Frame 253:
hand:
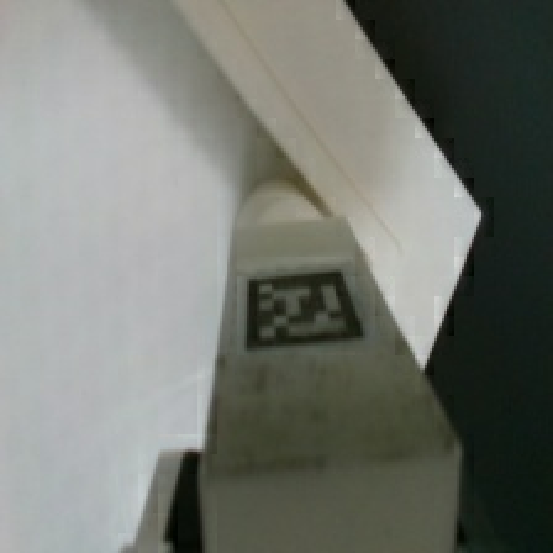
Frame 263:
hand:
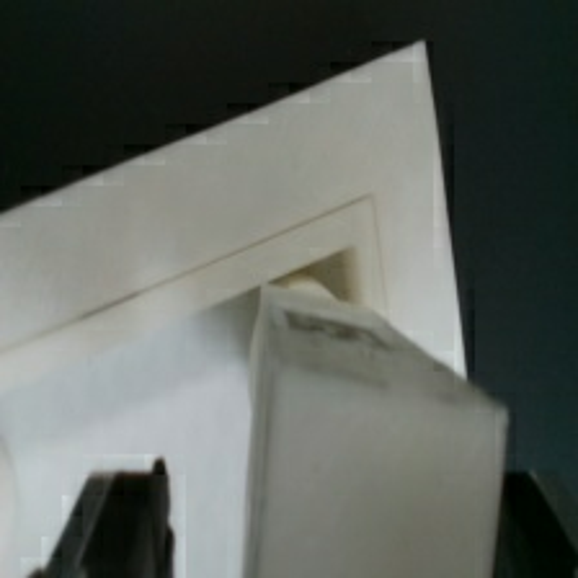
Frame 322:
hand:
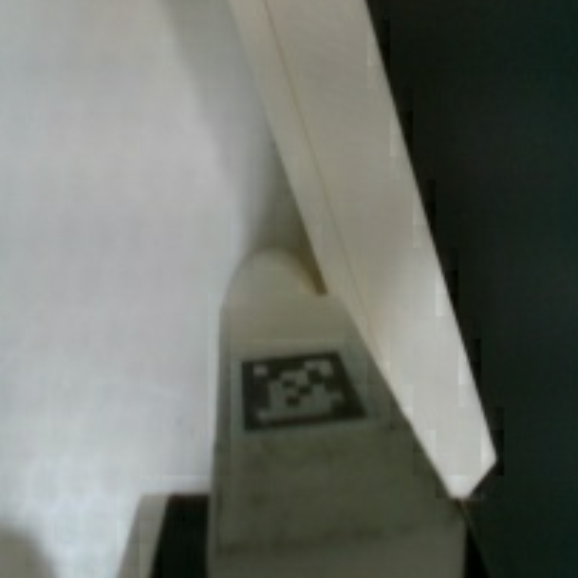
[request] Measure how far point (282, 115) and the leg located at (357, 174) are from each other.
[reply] 2.1 centimeters.
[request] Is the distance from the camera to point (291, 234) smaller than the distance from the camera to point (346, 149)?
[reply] No.
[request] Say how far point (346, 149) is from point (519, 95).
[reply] 6.9 centimeters.
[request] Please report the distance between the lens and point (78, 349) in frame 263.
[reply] 11.4 centimeters.
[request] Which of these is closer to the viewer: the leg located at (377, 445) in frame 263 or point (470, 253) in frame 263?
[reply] The leg located at (377, 445) in frame 263.
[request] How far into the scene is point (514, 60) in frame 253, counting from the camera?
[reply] 15.1 centimeters.
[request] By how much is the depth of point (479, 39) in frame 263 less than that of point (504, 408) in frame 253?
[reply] 2.5 centimeters.
